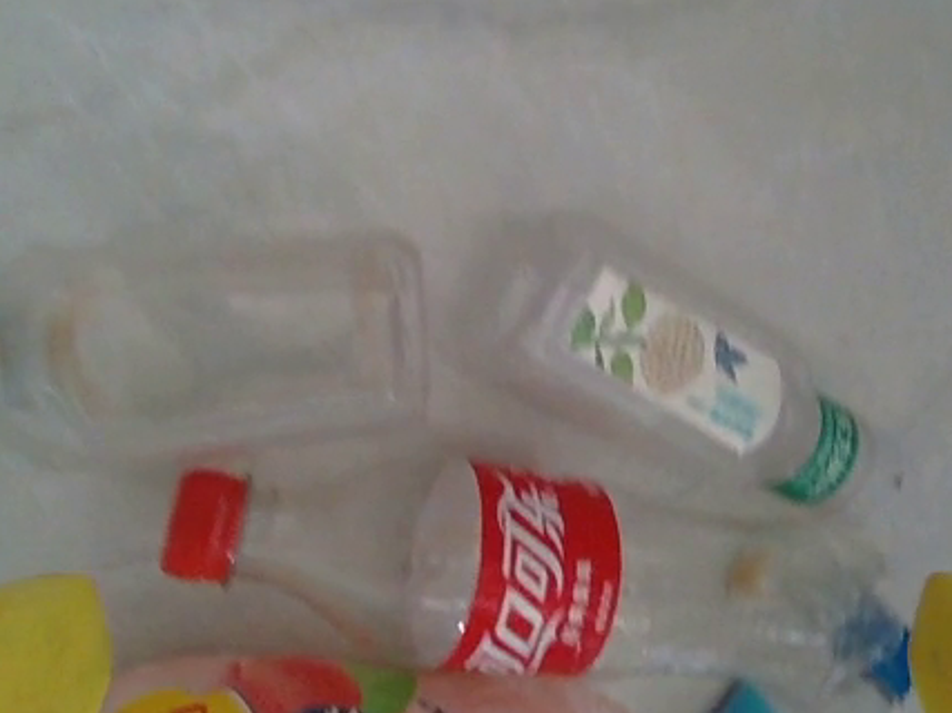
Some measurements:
Operator: In the camera's view, shifting the gripper which way, right or left, would narrow the sideways gap to the leaf-label bottle at (661,353)?
Robot: Right
Operator: Seen from the camera, in which direction would pushing the green-banded bottle at (139,342) sideways first bring it nearer to the leaf-label bottle at (661,353): right or left?
Robot: Right
Operator: If the robot turns its camera a little to the right, does the green-banded bottle at (139,342) move toward the middle of the view?
Robot: No
